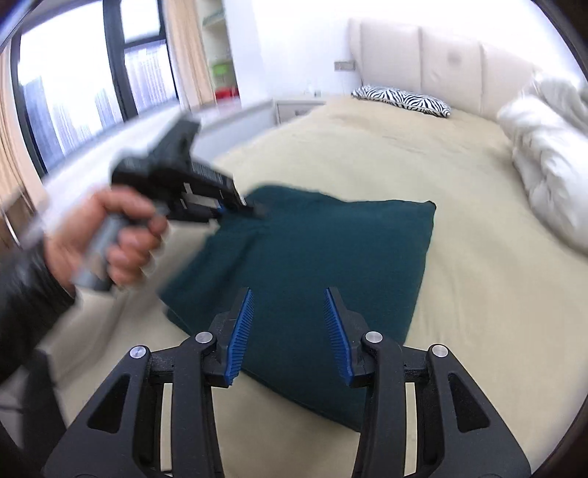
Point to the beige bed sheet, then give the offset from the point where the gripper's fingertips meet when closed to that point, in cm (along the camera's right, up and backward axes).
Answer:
[477,313], offset (21.2, -4.5, -5.1)

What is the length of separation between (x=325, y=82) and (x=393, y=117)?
1.207 metres

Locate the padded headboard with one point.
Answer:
(441, 62)

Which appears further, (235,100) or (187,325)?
(235,100)

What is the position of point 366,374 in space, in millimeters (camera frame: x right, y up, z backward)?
(25, -43, -61)

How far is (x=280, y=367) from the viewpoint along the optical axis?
6.82 inches

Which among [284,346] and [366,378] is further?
[284,346]

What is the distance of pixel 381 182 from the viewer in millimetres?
385

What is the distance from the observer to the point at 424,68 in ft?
3.093

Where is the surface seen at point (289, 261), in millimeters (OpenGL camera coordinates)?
(2, -23, -247)

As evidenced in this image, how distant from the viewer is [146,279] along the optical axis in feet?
0.885

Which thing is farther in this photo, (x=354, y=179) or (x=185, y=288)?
(x=354, y=179)

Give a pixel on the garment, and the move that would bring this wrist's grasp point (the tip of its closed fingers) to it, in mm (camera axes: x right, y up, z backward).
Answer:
[323,268], offset (36, 7, -103)

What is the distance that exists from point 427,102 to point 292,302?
124.6cm

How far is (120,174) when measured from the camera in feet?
0.555

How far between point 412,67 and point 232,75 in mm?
1644

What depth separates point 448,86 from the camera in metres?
0.908

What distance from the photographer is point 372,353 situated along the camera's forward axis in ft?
0.223

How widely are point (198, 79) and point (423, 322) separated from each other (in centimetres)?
252.6

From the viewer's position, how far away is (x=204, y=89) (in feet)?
6.048

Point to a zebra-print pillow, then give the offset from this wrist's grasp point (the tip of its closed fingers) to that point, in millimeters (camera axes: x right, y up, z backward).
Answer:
(402,100), offset (616, 784, -817)
